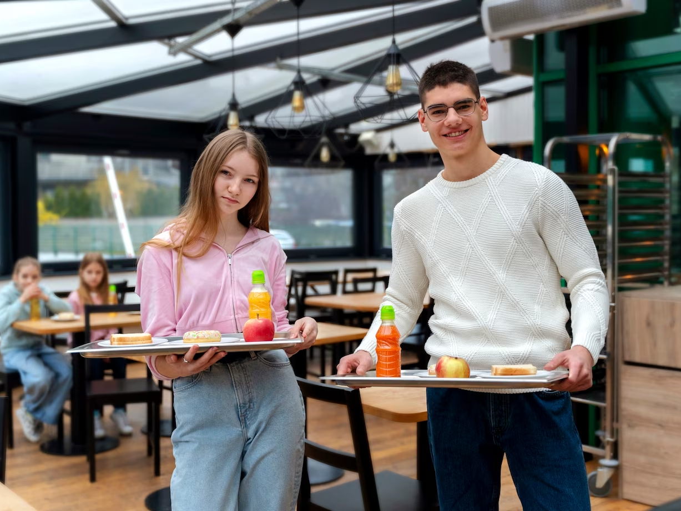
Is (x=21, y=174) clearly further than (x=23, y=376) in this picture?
Yes

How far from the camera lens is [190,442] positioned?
1780 millimetres

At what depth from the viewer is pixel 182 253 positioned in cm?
182

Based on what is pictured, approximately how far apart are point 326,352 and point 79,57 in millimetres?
4283

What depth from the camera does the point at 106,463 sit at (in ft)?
15.1

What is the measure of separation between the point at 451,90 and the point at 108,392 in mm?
3419

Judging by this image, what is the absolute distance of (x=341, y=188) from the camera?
10.7 meters

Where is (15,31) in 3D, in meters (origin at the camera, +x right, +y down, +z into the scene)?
(-2.35, -1.62, 5.48)

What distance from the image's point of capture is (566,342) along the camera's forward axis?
1.68 m

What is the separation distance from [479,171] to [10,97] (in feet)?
21.0

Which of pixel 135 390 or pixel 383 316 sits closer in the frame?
pixel 383 316

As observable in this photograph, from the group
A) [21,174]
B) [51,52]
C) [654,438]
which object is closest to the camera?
[654,438]

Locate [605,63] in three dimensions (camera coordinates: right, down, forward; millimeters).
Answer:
(1562, -1132, 4398)

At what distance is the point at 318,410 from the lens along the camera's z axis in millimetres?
5802

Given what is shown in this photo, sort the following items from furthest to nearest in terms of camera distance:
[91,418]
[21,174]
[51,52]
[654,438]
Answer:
[21,174], [51,52], [91,418], [654,438]

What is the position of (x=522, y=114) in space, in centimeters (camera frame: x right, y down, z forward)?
(211, -163, 864)

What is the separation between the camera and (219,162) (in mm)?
1839

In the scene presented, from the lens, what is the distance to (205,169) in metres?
1.85

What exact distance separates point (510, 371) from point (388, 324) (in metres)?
0.33

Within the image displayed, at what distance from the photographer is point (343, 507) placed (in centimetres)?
239

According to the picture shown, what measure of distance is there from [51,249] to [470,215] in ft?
23.1

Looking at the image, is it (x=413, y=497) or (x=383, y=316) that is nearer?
(x=383, y=316)

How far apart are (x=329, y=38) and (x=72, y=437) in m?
3.67
